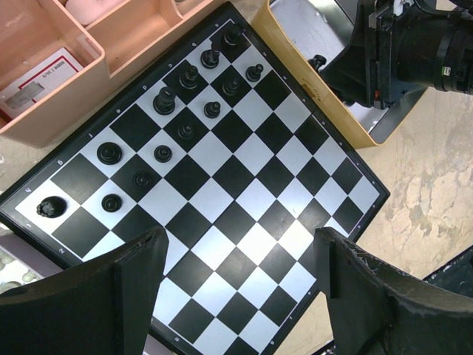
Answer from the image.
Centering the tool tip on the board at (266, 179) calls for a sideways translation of 13 millimetres to the right.
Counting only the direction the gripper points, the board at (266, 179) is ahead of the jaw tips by 139 millimetres.
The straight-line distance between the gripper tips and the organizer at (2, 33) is 221 millimetres.
